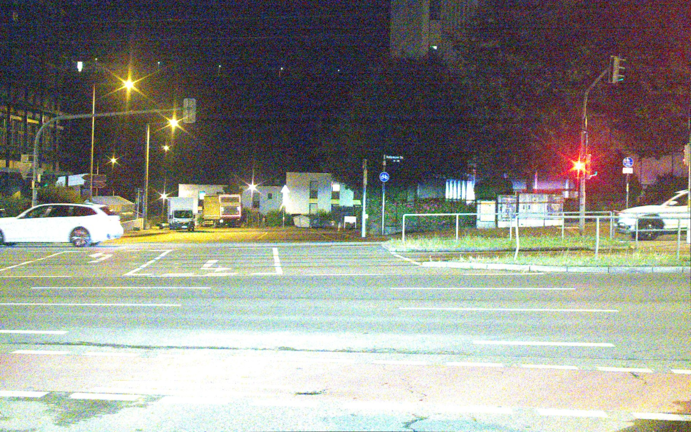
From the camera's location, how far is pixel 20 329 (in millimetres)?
14090

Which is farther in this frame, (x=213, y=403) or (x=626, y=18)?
(x=626, y=18)

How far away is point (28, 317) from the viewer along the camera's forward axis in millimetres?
15484

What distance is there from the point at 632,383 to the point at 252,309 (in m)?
6.98

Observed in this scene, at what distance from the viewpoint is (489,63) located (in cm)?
5347

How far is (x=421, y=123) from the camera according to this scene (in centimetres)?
5793

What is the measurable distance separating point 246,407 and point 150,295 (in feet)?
33.4

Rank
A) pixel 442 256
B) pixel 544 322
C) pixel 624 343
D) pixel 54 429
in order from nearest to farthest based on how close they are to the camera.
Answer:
pixel 54 429
pixel 624 343
pixel 544 322
pixel 442 256

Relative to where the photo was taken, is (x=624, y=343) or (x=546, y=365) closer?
(x=546, y=365)

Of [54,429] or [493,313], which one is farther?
[493,313]

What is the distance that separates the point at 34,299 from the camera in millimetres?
18337

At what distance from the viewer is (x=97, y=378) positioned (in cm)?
1039

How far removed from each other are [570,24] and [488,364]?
4227cm

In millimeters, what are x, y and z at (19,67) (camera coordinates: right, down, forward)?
(-17625, -7823, 67206)

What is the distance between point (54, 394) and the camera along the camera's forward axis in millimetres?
9530

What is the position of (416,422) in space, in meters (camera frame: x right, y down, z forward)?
(0.51, 1.47, 8.65)

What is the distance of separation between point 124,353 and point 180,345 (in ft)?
2.75

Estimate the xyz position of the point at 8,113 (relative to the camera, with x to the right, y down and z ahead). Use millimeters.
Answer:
(-18159, -5275, 66898)

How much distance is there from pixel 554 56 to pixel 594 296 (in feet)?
118

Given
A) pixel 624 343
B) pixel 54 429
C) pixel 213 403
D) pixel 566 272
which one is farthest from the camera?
pixel 566 272

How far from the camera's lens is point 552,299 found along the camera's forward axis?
18.8 metres

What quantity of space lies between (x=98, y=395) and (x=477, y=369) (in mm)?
3727

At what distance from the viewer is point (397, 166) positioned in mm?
58761
